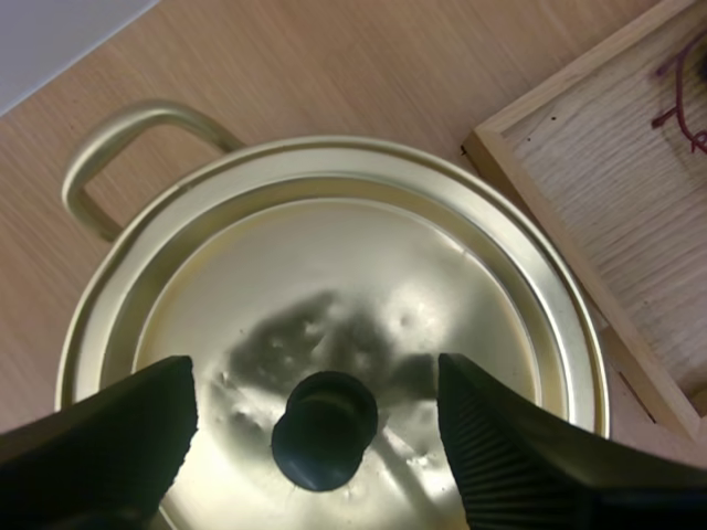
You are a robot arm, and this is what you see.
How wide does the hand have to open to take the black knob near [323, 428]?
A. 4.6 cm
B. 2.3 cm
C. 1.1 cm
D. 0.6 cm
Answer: B
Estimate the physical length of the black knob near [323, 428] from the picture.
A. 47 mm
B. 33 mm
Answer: B
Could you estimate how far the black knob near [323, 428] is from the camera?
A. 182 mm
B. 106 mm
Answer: B
